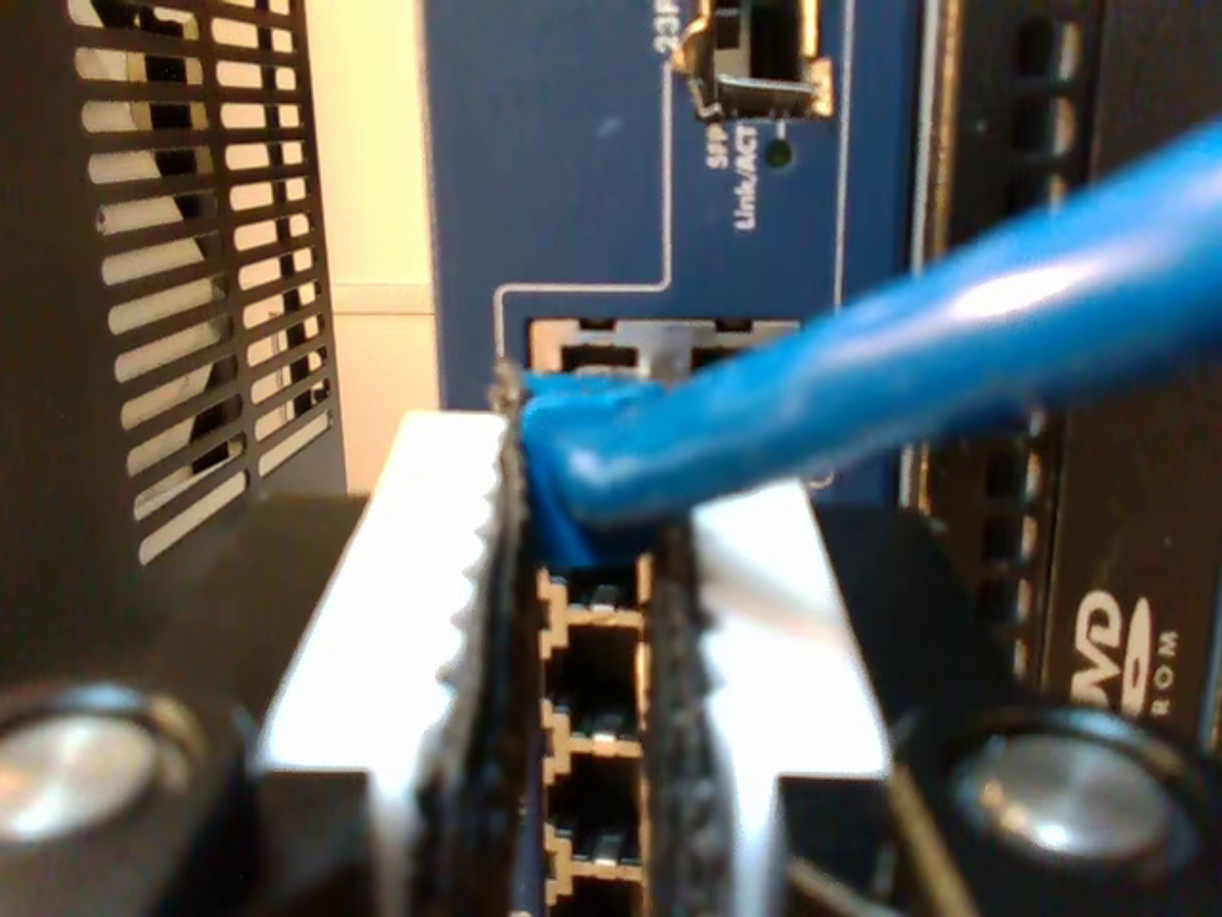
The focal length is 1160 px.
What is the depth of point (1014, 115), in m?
0.10
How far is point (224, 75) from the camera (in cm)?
43.1
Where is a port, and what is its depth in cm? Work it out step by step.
Pixel: (749, 58)
Edge pixels: (674, 60), (829, 60)
Apparent size = 829 - 674 = 155 px
Actual size: about 1.4 cm
Distance from the camera = focal length * actual size / apparent size = 1160 * 1.4 / 155 = 10.5 cm
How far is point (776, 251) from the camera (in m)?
0.11
